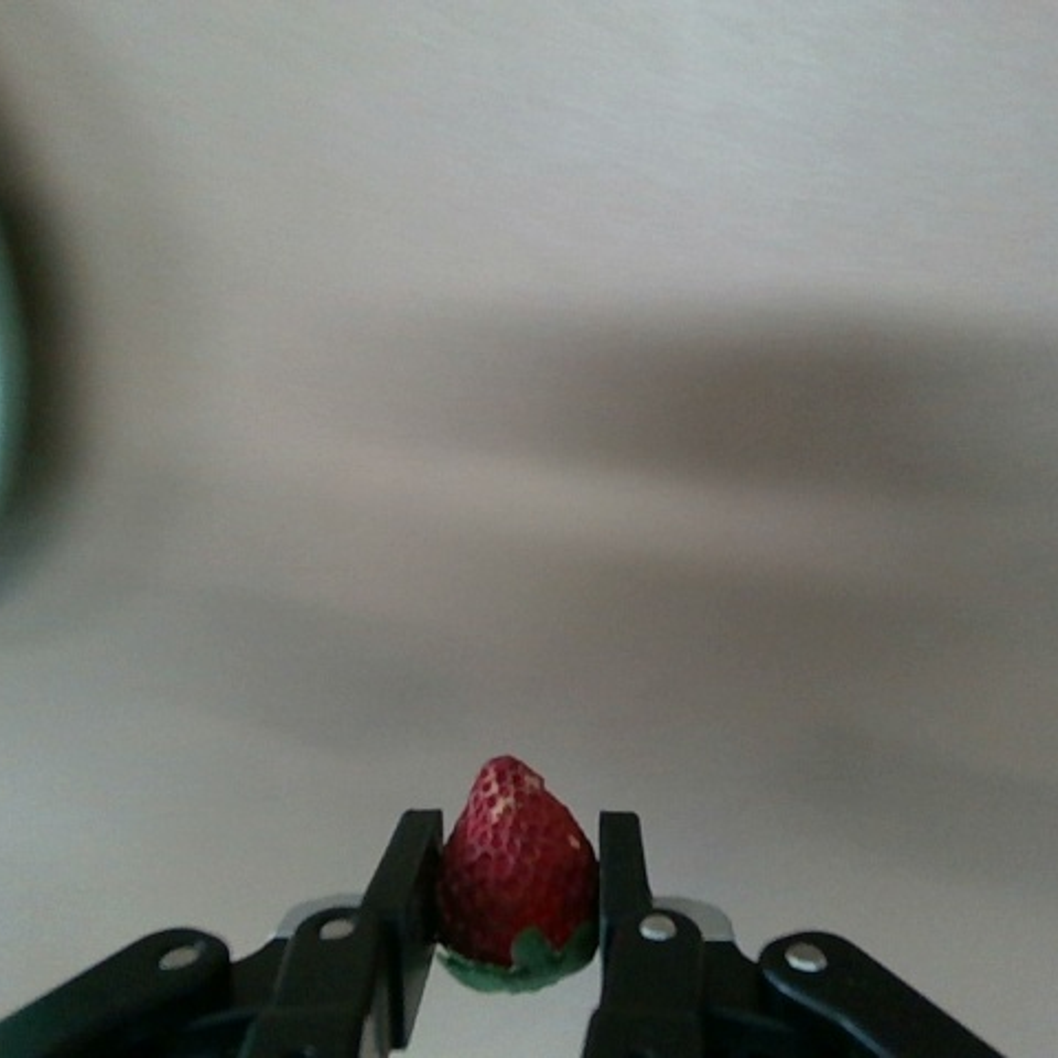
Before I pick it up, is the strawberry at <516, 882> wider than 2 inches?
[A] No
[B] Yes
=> [A]
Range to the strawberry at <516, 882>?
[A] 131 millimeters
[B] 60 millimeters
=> [A]
